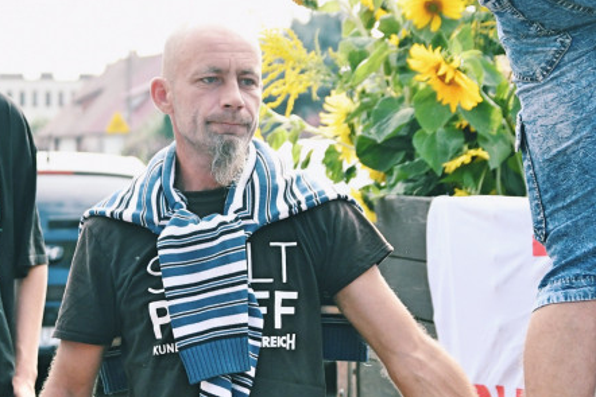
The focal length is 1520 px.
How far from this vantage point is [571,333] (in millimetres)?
2520

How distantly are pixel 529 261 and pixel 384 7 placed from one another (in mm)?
1780

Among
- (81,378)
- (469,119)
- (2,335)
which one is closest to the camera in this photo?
(81,378)

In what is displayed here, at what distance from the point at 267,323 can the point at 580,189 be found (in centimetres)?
67

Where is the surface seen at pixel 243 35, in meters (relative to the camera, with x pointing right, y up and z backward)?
(-0.11, 0.33, -3.06)

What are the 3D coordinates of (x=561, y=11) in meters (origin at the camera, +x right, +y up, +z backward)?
(0.42, 0.30, -2.51)

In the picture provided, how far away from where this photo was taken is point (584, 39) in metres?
2.54

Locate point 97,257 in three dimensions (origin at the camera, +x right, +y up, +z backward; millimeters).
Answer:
(-398, -117, -3006)

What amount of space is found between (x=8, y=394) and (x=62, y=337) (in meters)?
0.99

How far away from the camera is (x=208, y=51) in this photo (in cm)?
303

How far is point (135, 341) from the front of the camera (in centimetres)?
295

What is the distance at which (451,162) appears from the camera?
4805mm

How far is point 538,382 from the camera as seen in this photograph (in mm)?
2546

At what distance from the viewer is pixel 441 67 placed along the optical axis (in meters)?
4.83

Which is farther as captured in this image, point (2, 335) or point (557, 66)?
point (2, 335)

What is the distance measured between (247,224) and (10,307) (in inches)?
56.2

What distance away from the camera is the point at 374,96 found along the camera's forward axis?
5206mm

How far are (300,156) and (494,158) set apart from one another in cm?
113

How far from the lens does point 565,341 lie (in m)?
2.52

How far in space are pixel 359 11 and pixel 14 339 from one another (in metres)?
2.06

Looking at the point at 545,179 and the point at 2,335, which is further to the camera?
the point at 2,335

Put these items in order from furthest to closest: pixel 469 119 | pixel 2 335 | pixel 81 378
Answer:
pixel 469 119, pixel 2 335, pixel 81 378

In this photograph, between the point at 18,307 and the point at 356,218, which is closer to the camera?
the point at 356,218
